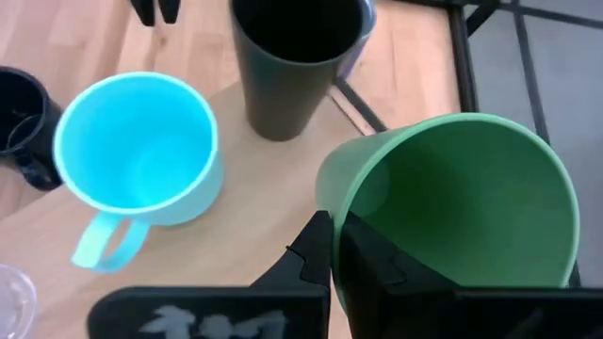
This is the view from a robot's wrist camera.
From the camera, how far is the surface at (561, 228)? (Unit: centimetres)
10.5
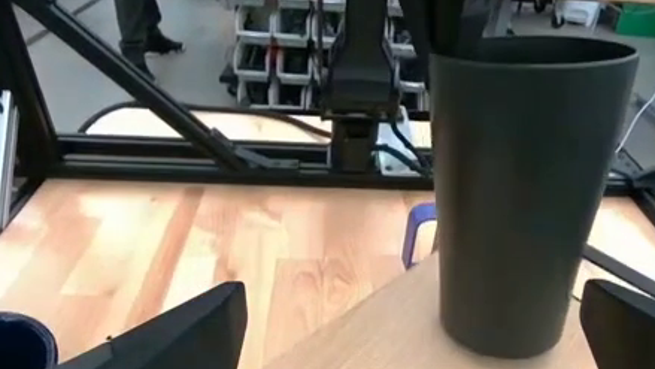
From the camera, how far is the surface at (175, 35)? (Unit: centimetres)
342.3
